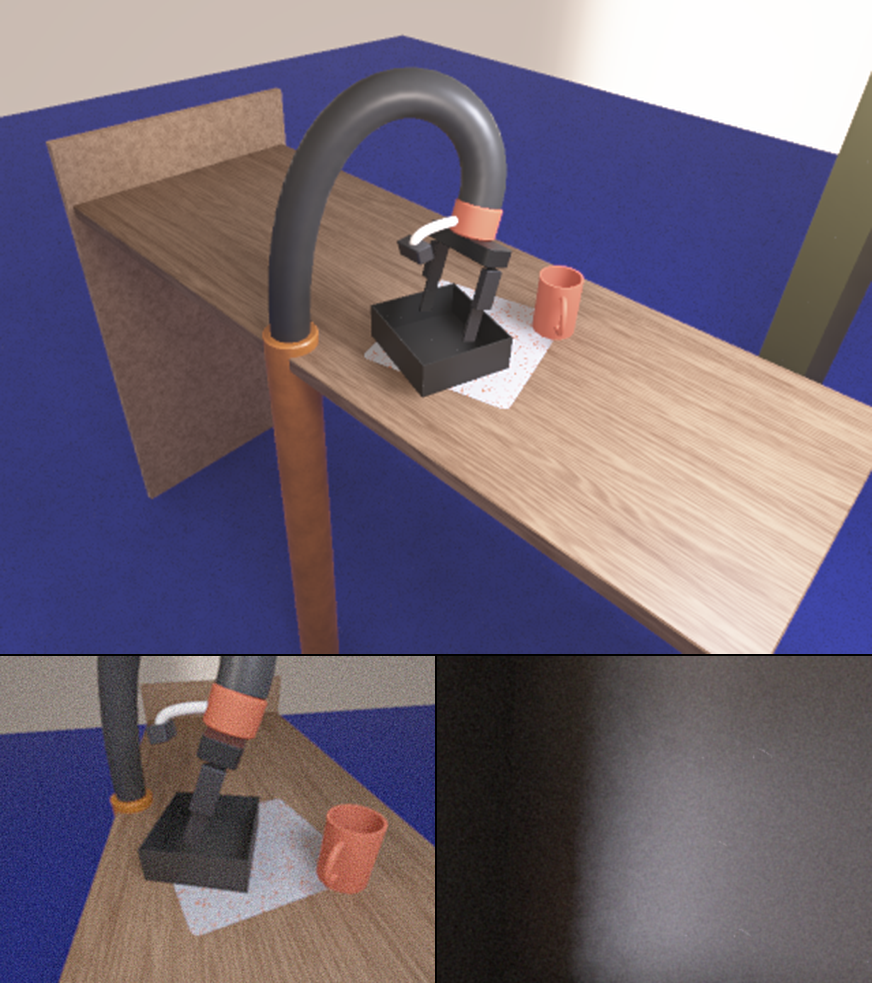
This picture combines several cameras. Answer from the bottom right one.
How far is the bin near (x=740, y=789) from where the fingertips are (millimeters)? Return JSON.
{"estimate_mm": 69}
